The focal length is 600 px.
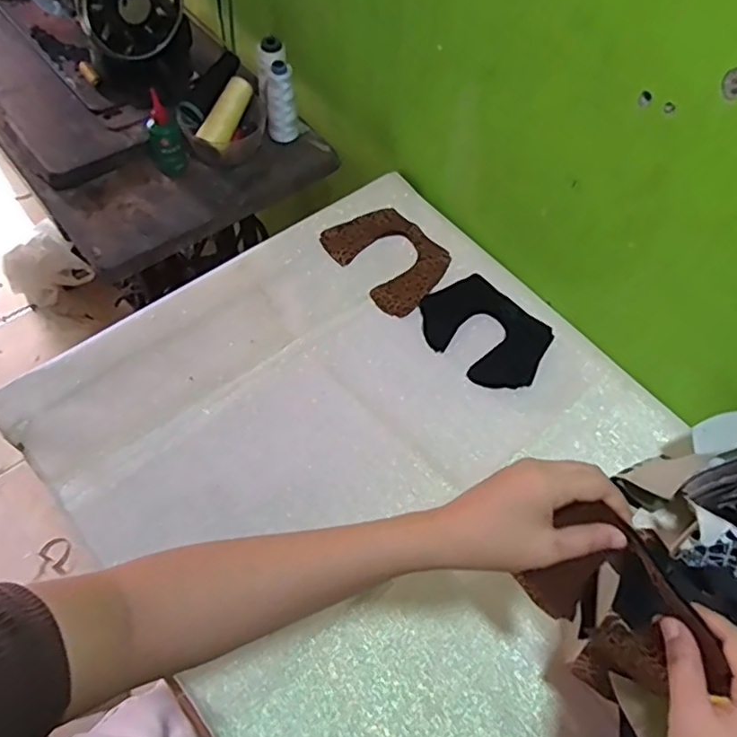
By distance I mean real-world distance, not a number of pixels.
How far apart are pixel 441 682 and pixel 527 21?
25.27 inches

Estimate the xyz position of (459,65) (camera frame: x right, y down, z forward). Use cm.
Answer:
(10.5, -35.1, 70.6)

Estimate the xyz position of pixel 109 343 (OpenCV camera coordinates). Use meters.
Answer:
(-0.305, -0.029, 0.709)

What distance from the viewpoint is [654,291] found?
63.6cm

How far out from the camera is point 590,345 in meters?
0.751

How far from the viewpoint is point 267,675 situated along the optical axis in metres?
0.545

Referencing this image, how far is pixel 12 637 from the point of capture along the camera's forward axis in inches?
10.48

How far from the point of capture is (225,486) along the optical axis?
654 millimetres

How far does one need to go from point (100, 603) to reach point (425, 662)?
0.341m

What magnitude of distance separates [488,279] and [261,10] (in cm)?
55.8

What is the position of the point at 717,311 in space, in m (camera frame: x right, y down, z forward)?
(0.342, -0.056, 0.590)

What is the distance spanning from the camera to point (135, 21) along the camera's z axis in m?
0.805

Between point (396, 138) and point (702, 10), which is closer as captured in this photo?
point (702, 10)

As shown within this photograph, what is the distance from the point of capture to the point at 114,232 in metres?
0.813

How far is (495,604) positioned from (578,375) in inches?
11.49

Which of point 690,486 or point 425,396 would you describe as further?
point 425,396

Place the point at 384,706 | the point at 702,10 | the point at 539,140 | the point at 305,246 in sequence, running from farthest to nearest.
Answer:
1. the point at 305,246
2. the point at 539,140
3. the point at 384,706
4. the point at 702,10

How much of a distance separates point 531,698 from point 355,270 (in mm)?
521

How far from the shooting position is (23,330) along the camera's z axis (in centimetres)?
155.8

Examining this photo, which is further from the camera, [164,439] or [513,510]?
[164,439]

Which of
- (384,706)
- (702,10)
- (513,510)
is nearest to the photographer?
(513,510)

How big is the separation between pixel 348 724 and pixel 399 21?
2.561ft

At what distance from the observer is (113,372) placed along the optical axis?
69.7cm
